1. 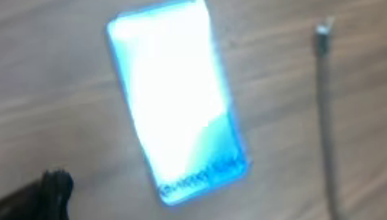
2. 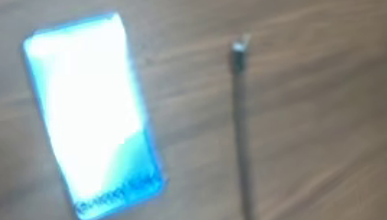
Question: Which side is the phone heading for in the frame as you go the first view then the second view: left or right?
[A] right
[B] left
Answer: [B] left

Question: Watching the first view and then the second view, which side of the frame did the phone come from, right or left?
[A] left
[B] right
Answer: [B] right

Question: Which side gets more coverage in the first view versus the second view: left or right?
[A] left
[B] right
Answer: [A] left

